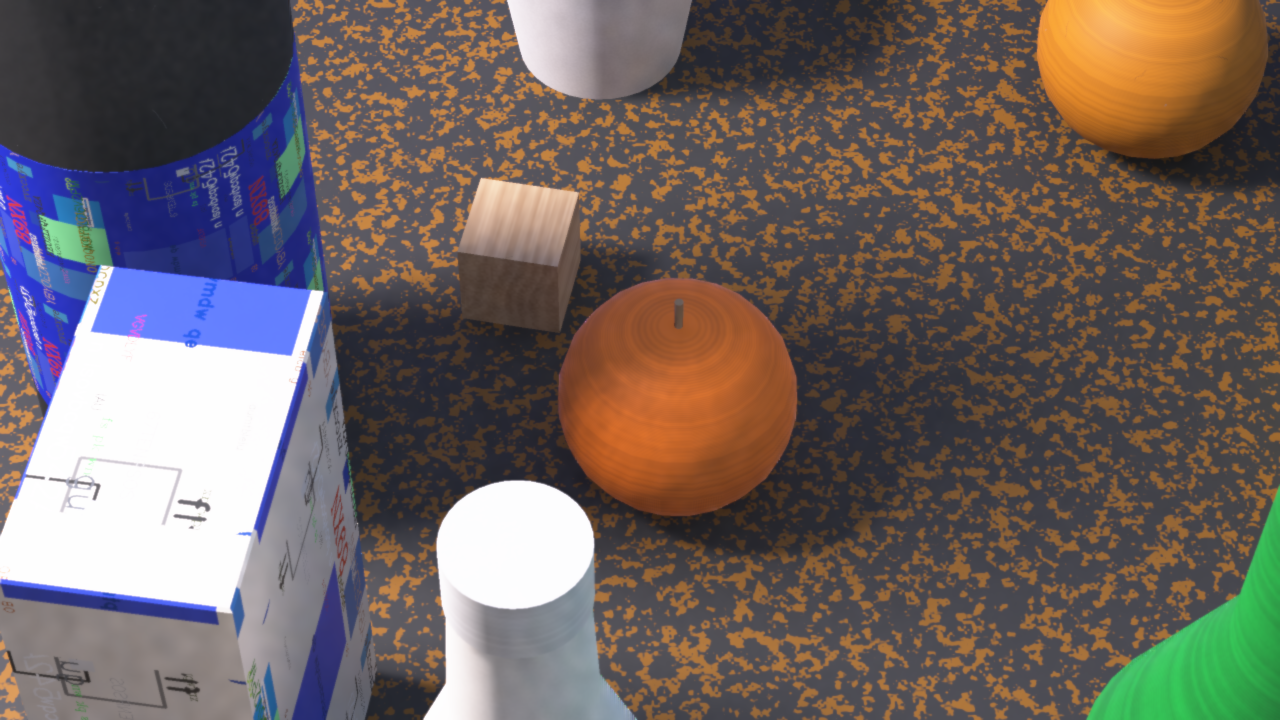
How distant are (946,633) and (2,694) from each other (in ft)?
0.875

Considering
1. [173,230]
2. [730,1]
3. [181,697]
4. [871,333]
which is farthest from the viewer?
[730,1]

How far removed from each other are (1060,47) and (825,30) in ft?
0.327

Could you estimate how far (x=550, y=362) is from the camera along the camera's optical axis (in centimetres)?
86.6

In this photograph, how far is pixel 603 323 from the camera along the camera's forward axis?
80.1 cm

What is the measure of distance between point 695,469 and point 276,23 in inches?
6.93

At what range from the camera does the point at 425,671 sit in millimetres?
795

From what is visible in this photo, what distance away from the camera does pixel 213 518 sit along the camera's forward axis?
62.5cm

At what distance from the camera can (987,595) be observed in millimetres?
811

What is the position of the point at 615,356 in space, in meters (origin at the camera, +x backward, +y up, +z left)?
(-0.791, 0.001, 0.007)

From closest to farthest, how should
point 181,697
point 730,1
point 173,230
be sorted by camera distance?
point 181,697, point 173,230, point 730,1

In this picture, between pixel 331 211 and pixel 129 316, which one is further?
pixel 331 211

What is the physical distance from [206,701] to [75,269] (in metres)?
0.148

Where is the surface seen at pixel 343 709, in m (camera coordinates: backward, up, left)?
(-0.751, -0.093, 0.079)

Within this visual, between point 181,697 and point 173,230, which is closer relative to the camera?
point 181,697

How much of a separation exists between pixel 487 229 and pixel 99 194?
0.174 m

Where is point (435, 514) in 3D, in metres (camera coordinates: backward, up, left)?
(-0.830, -0.045, 0.060)

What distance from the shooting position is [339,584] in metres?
0.725

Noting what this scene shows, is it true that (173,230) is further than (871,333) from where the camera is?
No

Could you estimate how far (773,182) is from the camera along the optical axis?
3.000ft

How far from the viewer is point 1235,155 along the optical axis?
922mm

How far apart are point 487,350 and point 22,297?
160 mm

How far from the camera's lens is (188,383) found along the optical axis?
0.650m
